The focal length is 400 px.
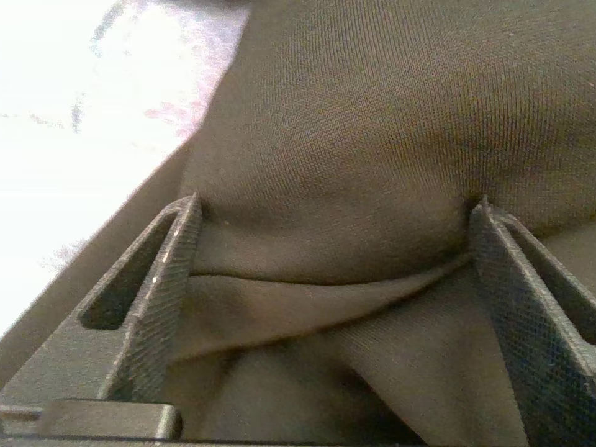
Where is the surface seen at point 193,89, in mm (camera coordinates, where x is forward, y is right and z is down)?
(185, -48, -61)

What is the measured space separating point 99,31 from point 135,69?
0.026m

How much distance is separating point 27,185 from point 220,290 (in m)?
0.122

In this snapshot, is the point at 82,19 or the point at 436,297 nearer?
the point at 436,297

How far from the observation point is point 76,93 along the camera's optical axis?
17.9 centimetres

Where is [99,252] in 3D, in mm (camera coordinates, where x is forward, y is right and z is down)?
(98, -48, 7)

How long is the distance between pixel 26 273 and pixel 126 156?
0.061m

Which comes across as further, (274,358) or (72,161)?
(72,161)

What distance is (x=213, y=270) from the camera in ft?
0.316

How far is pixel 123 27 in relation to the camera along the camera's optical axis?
0.617ft

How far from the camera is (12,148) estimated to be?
6.71 inches

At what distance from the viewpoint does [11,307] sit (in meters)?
0.151

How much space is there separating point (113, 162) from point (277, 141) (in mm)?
88

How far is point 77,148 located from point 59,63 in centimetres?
4.2

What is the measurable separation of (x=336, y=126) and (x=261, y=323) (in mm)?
61

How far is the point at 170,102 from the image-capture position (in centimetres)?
18.3

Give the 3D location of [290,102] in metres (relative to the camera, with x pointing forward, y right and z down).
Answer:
(0.125, -0.002, -0.038)

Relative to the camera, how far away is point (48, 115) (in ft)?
0.577

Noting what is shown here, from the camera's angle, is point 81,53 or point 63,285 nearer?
point 63,285

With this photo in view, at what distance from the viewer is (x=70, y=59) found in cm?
18.2

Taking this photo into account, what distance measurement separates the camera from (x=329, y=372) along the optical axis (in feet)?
0.315
